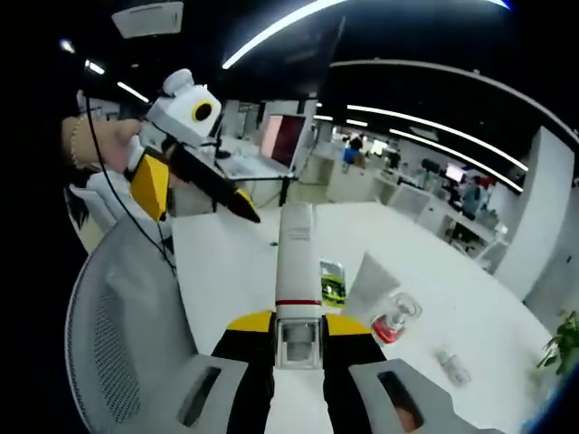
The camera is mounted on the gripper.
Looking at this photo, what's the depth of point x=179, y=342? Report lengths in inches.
about 8.5 in
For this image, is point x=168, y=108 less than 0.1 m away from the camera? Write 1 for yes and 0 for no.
0
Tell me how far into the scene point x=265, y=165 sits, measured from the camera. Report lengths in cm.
about 78.8 cm
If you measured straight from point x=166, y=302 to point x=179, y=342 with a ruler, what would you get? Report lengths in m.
about 0.085 m
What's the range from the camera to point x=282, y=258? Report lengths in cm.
about 12.0 cm
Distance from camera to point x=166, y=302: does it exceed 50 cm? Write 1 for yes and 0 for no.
0
